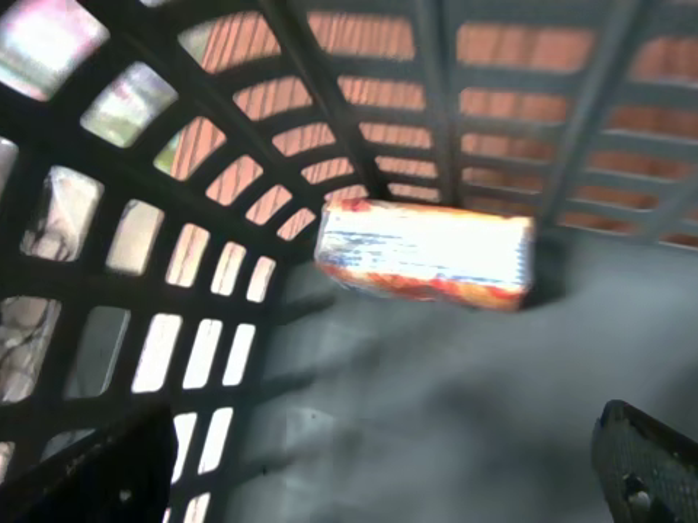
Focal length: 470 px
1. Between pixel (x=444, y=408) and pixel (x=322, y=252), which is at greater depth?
pixel (x=444, y=408)
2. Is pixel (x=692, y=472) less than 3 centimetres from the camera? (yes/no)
no
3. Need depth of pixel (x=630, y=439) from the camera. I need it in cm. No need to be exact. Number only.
8
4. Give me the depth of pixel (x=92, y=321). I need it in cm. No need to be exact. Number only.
13
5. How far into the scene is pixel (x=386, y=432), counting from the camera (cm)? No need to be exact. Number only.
20
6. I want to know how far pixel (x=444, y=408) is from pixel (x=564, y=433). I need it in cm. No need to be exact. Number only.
5
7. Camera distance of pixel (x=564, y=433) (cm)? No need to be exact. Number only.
18
